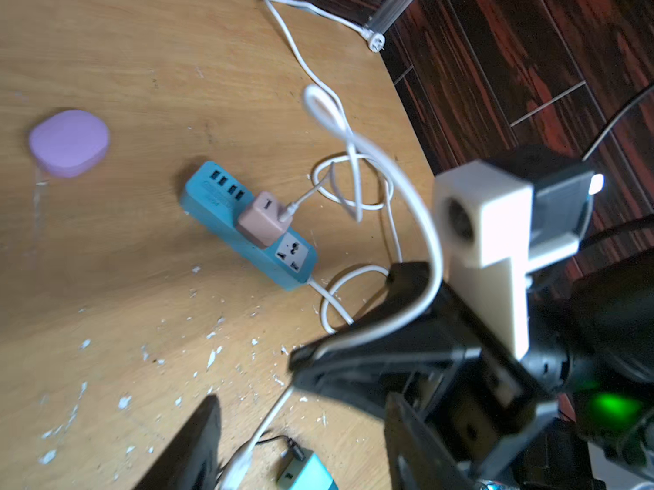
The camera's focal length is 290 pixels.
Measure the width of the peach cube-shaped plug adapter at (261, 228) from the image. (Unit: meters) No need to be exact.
Somewhere near 0.05 m.
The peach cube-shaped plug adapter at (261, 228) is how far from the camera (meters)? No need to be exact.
Close to 0.28 m.
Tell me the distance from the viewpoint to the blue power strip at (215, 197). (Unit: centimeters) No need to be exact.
Looks like 30 cm.
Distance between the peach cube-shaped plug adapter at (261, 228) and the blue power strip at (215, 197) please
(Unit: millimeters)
That's roughly 60 mm.
